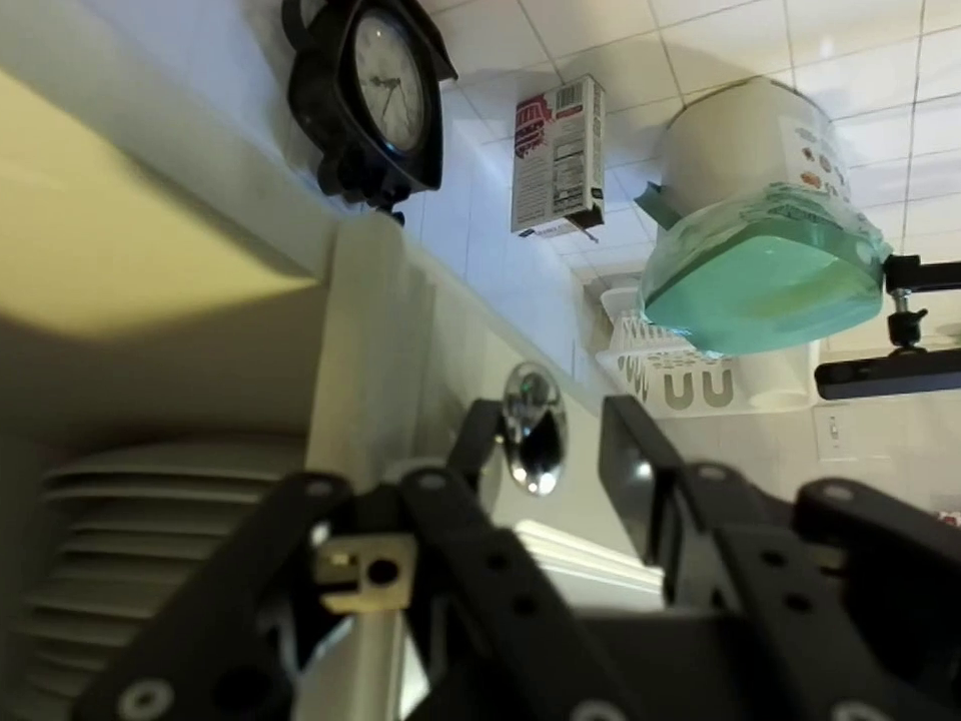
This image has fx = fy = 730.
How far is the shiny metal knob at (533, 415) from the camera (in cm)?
16.6
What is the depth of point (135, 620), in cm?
27.9
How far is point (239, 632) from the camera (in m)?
0.091
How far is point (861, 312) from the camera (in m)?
0.808
